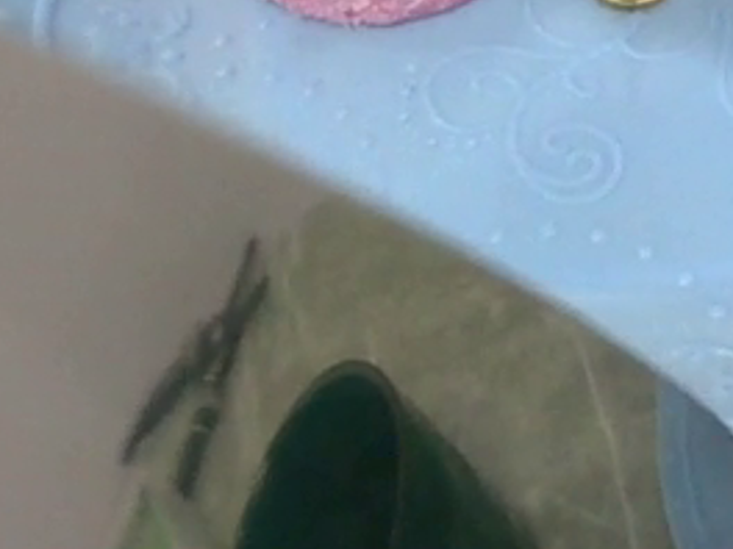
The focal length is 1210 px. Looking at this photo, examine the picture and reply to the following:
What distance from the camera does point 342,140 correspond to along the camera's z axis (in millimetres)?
200

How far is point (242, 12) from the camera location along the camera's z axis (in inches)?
8.54

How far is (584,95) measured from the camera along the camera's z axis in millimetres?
197

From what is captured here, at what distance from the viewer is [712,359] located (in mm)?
156
